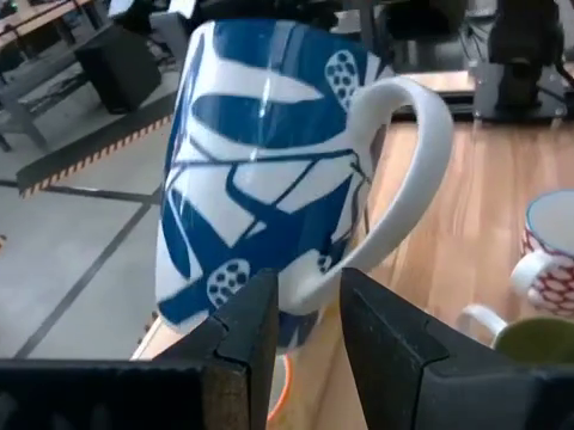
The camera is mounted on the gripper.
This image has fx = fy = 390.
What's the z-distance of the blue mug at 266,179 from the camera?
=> approx. 11.5 cm
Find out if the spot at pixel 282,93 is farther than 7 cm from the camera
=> yep
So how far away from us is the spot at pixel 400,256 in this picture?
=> approx. 48.8 cm
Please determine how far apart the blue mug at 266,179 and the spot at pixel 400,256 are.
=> approx. 40.6 cm
